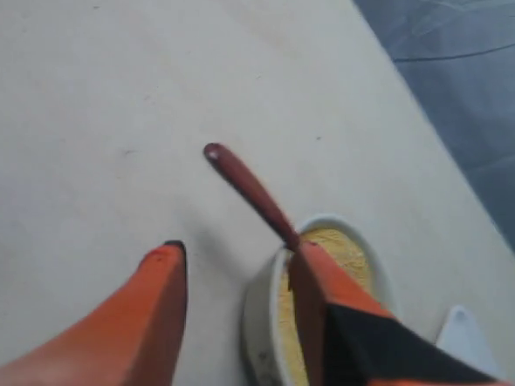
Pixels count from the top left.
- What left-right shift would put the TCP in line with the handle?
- left: 0.007 m
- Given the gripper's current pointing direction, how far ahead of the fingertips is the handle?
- approximately 0.104 m
